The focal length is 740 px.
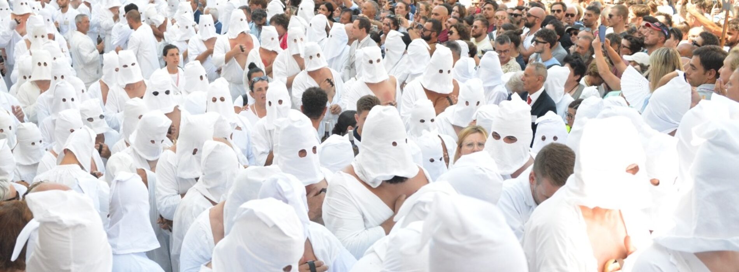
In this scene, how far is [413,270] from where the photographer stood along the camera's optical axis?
304 cm

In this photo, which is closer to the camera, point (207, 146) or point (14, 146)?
point (207, 146)

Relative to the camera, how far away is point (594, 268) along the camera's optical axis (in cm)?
340

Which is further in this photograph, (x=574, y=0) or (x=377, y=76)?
(x=574, y=0)

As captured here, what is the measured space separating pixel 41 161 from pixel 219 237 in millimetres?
3487

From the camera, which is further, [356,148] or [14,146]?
[14,146]

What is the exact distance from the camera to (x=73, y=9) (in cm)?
1502

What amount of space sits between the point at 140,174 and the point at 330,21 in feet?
25.7

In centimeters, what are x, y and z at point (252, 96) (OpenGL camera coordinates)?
(-140, 48, -892)

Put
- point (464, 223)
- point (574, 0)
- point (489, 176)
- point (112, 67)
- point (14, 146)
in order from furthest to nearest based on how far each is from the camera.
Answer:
point (574, 0)
point (112, 67)
point (14, 146)
point (489, 176)
point (464, 223)

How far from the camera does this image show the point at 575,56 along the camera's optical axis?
846cm

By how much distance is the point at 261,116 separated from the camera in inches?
329

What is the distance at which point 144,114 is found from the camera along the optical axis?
7027mm

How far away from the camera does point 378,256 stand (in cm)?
339

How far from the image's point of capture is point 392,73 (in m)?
10.3

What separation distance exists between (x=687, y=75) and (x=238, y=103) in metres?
5.28

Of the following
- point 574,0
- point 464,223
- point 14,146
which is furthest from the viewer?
point 574,0

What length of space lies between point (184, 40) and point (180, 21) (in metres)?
0.34

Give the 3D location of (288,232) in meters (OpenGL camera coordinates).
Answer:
(-0.38, -0.45, -3.49)

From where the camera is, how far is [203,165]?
530cm

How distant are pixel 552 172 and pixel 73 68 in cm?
1068

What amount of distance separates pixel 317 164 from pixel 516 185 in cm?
158

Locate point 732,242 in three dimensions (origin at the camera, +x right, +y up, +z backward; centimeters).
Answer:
(147, -43, -302)
